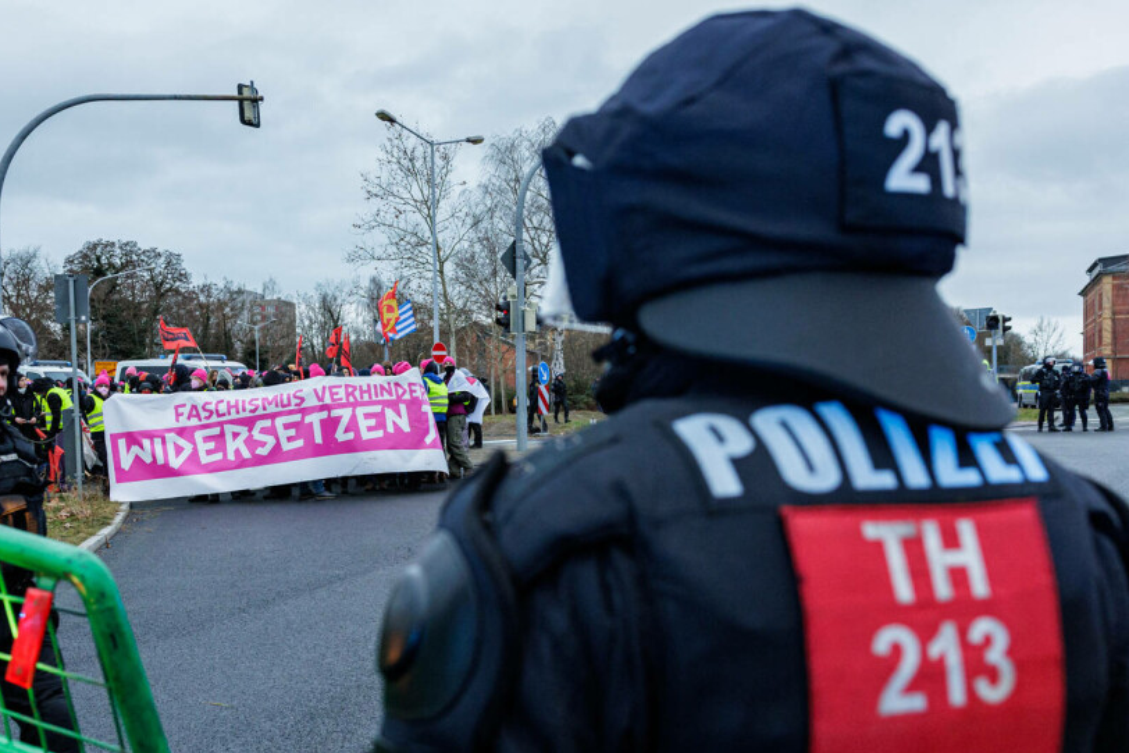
1. I want to know how far the spot at pixel (1074,574) is from the camera.
Roughly 44.8 inches.
2. what depth is the red th 213 patch at (928,667) at
Roughly 44.0 inches.
3. dist the red th 213 patch at (928,667) to the police officer's black helmet at (776,210)?
Roughly 14.3 inches.
4. Estimate how far from the lens the police officer's black helmet at (776,210) is.
Roughly 44.2 inches.
5. How far from the camera would you say the spot at pixel (928,457) is?
Roughly 44.6 inches.
6. Compute the depth of the spot at pixel (769,290) in camera coordinates.
Roughly 44.3 inches.
7. How far is the spot at pixel (769,290) located from the spot at pixel (928,457)?
Roughly 7.0 inches.
